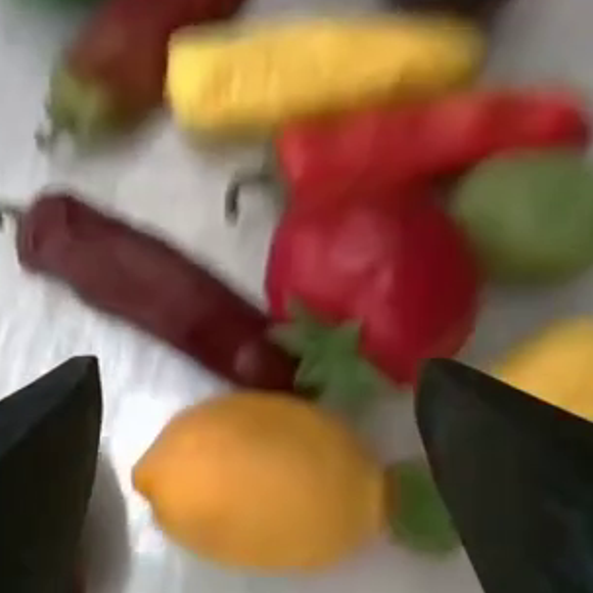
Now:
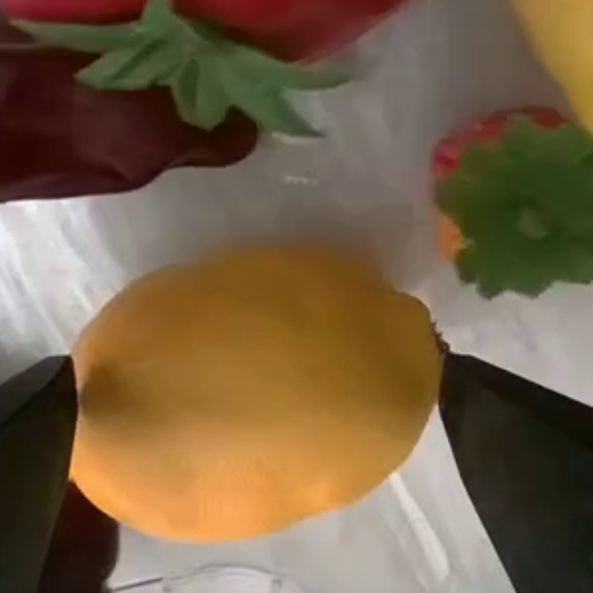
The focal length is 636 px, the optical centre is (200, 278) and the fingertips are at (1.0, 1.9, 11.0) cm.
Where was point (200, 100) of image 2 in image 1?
[313, 372]
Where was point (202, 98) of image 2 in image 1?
[315, 371]
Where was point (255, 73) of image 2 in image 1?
[358, 375]
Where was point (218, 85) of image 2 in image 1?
[328, 369]
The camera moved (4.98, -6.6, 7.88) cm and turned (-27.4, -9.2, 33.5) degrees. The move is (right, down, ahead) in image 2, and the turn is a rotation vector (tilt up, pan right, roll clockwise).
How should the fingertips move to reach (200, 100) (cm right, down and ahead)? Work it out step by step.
Match in image 1: (313, 372)
Lens distortion: small
With the camera's turn undone = (313, 372) rotated by (27.4, 9.2, -33.5) degrees = (374, -49)
Disparity in x = 374 - 200 = 174 px
Pixels from centre = 374 - 200 = 174 px
Depth = (focal length · move right - pixels from centre · move ahead) / disparity = (636 · 4.98 - 174 · 7.88) / 174 = (3167.28 - 1371.12) / 174 = 1796.16 / 174 = 10.3 cm
Right of the camera = (x - centre x) · depth / focal length = (200 - 200) · 10.3 / 636 = 0.0 cm
Down from the camera = (y - centre y) · depth / focal length = (100 - 278) · 10.3 / 636 = -2.9 cm
From the fingertips = (right, down, depth) - fingertips = (0.0, -2.9, 10.3) - (1.0, 1.9, 11.0) = (-1.0, -4.8, -0.7) cm
Between the fingers? no
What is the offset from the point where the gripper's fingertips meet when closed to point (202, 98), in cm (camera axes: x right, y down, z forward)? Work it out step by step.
Match in image 1: (315, 371)
Lens distortion: small
With the camera's turn undone = (315, 371) rotated by (27.4, 9.2, -33.5) degrees = (375, -52)
Disparity in x = 375 - 202 = 173 px
Pixels from centre = 375 - 200 = 175 px
Depth = (focal length · move right - pixels from centre · move ahead) / disparity = (636 · 4.98 - 175 · 7.88) / 173 = (3167.28 - 1379) / 173 = 1788.28 / 173 = 10.3 cm
Right of the camera = (x - centre x) · depth / focal length = (202 - 200) · 10.3 / 636 = 0.0 cm
Down from the camera = (y - centre y) · depth / focal length = (98 - 278) · 10.3 / 636 = -2.9 cm
From the fingertips = (right, down, depth) - fingertips = (0.0, -2.9, 10.3) - (1.0, 1.9, 11.0) = (-1.0, -4.8, -0.7) cm
Between the fingers? no
